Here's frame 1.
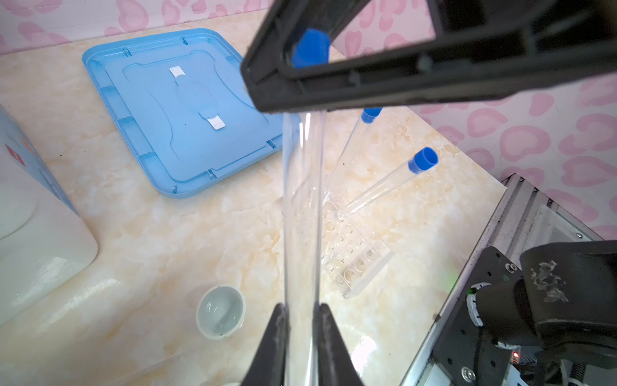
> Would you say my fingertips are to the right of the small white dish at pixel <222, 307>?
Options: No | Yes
Yes
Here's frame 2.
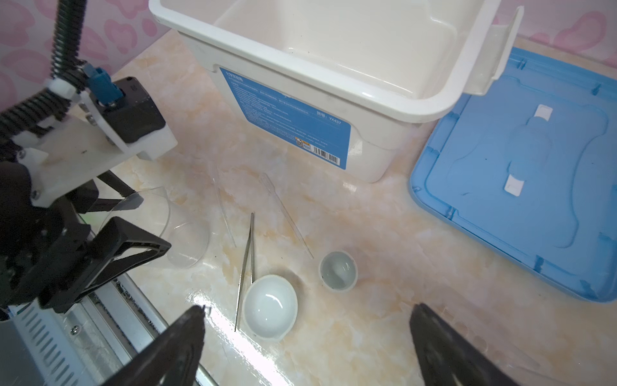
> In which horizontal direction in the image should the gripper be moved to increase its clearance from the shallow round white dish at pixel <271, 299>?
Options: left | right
right
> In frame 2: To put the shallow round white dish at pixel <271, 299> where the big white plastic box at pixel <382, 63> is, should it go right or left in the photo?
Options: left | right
right
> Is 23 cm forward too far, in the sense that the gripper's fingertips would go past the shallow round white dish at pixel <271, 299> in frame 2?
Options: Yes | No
Yes
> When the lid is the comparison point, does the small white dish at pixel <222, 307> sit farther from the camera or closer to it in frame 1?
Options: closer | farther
closer
